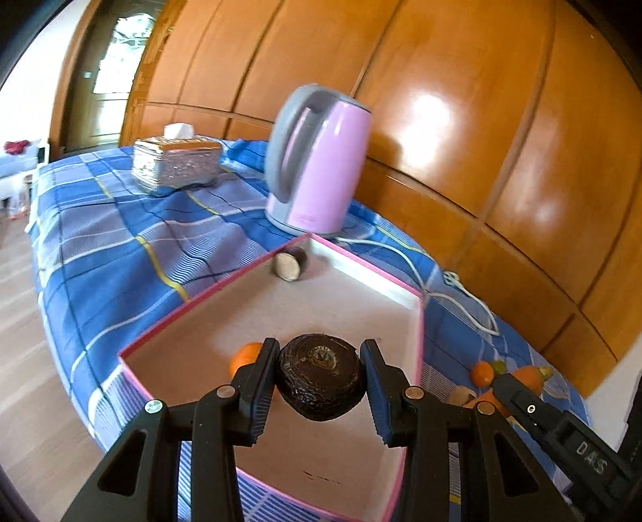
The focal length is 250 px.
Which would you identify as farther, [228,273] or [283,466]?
[228,273]

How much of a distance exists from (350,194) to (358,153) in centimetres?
7.5

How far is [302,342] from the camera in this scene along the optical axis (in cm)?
10.6

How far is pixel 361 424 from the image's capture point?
17.0 cm

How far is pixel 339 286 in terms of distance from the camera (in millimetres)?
323

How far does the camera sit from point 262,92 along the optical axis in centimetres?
55.7

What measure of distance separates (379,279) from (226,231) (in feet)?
0.748

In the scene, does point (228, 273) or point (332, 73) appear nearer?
point (228, 273)

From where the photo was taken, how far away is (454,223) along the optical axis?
19.11 inches

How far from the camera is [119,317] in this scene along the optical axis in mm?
157

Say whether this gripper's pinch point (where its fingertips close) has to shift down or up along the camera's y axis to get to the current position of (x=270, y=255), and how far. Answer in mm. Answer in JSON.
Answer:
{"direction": "up", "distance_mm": 62}

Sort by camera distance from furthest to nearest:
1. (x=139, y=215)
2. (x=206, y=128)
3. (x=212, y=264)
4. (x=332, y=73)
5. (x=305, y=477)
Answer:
(x=206, y=128) → (x=332, y=73) → (x=139, y=215) → (x=212, y=264) → (x=305, y=477)

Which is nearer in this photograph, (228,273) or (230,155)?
(228,273)

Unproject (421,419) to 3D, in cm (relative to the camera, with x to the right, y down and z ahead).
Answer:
(3.1, 4.2, 6.1)

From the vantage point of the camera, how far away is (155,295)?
0.193 meters

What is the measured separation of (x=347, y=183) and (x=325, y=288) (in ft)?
0.614

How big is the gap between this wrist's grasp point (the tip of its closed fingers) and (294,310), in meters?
0.126

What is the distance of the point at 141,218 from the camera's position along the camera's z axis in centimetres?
29.1

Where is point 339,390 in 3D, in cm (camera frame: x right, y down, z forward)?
(0.8, 4.3, 8.9)

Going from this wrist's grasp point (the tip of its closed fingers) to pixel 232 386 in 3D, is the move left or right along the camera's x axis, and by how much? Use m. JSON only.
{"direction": "left", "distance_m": 0.030}

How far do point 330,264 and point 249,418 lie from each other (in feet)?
0.993

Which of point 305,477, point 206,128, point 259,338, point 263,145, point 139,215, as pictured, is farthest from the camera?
point 206,128

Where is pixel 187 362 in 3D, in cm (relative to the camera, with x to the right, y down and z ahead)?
(-9.8, 6.2, 15.9)

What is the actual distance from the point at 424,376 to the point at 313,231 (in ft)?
0.905

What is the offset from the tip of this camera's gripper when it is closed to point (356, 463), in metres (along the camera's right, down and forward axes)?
(0.027, 0.097, 0.008)

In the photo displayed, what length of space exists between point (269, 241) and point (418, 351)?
258 mm

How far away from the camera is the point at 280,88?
53.2 cm
